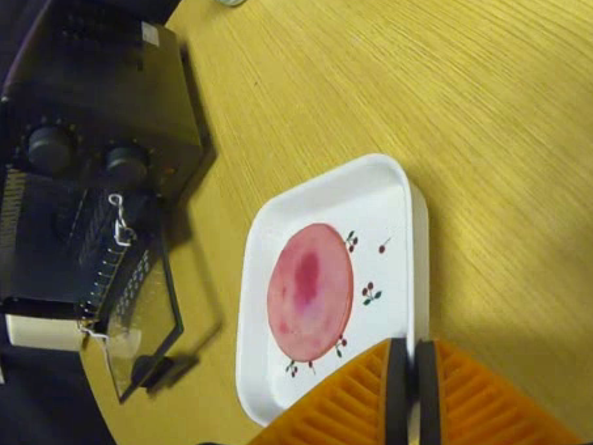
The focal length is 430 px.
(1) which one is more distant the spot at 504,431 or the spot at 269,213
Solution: the spot at 269,213
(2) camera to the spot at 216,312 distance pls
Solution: 34.7 cm
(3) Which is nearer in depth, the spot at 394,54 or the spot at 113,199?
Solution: the spot at 394,54
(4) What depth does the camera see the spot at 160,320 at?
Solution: 33.3 cm
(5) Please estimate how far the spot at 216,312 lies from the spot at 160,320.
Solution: 4.9 cm
